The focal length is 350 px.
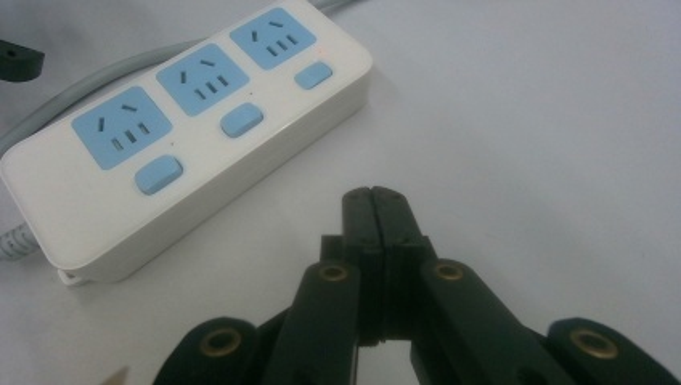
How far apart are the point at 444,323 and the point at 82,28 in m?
0.268

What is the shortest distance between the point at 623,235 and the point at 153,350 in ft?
0.740

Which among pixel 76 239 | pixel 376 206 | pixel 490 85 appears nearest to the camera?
pixel 376 206

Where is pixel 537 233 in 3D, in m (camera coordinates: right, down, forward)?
(0.097, 0.020, 0.171)

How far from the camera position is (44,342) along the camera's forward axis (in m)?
0.145

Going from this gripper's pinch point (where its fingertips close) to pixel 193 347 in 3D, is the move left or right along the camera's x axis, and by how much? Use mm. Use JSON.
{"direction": "left", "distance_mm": 33}

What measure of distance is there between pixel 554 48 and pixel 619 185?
9.7 centimetres

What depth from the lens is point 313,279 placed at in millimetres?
71

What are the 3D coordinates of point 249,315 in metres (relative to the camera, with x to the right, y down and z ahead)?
(-0.039, 0.054, 0.152)

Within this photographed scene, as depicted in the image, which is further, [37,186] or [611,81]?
[611,81]

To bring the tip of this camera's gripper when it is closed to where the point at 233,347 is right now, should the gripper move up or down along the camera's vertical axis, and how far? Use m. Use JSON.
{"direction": "down", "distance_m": 0.019}

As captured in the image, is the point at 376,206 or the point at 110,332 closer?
the point at 376,206

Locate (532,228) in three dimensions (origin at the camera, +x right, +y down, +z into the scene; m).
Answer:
(0.095, 0.018, 0.172)

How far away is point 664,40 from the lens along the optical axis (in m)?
0.226

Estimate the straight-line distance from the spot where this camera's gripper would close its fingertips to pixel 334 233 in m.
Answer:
0.059

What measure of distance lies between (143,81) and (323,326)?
15.9cm

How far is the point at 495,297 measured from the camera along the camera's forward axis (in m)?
0.065

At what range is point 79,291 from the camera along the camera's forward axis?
0.154 metres

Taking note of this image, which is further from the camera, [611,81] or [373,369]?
[611,81]

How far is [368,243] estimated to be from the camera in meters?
0.084

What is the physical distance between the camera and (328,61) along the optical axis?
0.572 ft

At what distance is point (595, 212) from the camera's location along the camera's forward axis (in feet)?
0.580

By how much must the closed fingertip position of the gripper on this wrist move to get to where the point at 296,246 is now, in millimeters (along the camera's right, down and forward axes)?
(-29, 19, 53)

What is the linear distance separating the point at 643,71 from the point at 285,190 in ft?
0.760

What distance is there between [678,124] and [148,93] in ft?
0.940

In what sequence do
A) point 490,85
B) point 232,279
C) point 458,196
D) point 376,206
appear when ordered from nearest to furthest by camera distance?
point 376,206, point 232,279, point 458,196, point 490,85

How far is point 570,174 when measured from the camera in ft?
0.607
